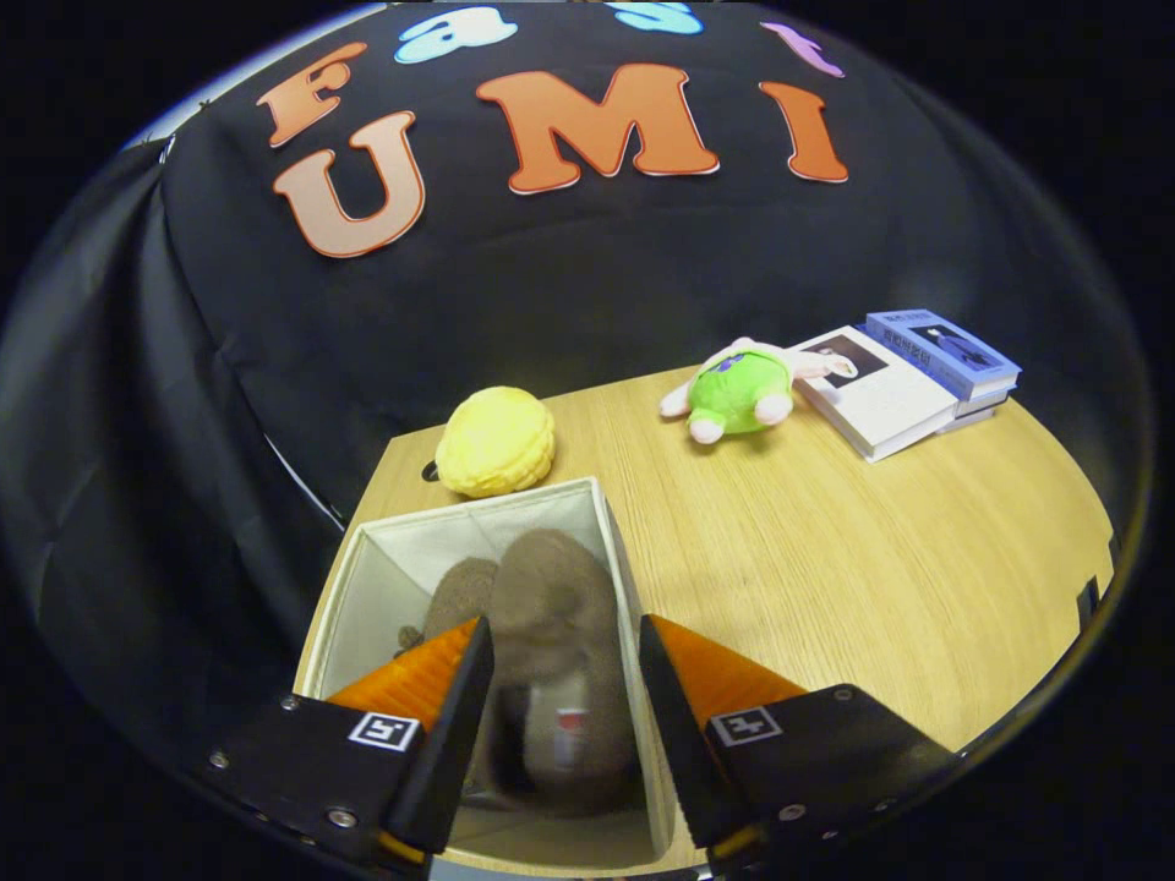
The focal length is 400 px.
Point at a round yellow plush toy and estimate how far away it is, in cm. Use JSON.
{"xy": [497, 444], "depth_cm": 46.7}
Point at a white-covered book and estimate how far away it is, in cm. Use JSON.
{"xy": [883, 401], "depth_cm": 40.3}
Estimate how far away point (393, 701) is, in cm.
8.0
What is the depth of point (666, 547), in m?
0.39
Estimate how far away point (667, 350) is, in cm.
73.3
